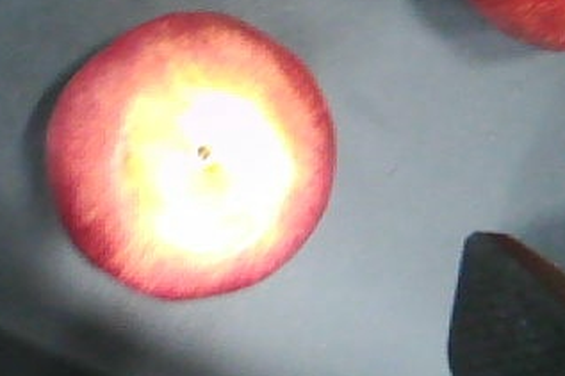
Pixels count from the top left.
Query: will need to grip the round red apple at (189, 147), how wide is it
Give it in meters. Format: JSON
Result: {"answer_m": 0.079}
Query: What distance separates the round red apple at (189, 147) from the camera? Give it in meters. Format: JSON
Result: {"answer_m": 0.224}
